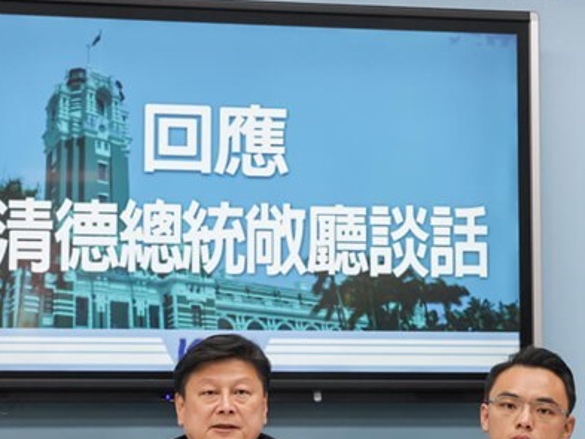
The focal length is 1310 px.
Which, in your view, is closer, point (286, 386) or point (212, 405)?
point (212, 405)

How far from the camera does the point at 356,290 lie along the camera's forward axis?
3.88 meters

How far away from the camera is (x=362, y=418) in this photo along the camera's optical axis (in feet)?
12.8

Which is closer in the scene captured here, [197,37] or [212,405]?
[212,405]

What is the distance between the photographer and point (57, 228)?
12.4ft

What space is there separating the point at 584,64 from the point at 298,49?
36.2 inches

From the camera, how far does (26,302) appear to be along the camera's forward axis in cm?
375

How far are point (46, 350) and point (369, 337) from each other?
0.93 m

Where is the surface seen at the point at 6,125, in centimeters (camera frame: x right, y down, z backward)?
(-82, -27, -379)

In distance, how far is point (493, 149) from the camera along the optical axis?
395cm

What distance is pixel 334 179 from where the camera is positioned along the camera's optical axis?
12.8 ft

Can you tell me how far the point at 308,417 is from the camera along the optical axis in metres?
3.88

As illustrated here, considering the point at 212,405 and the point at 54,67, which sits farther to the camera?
the point at 54,67

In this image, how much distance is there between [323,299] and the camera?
386 centimetres

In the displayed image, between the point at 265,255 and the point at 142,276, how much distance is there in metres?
0.36

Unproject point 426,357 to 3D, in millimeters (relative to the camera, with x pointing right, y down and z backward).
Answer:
(396, 409, -3860)

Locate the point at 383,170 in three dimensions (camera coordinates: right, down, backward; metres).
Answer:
(0.27, -0.15, -3.92)

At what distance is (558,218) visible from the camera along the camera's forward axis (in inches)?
160

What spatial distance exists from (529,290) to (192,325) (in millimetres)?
1003

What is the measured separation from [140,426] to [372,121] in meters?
1.14

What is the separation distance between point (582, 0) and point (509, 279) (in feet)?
3.10
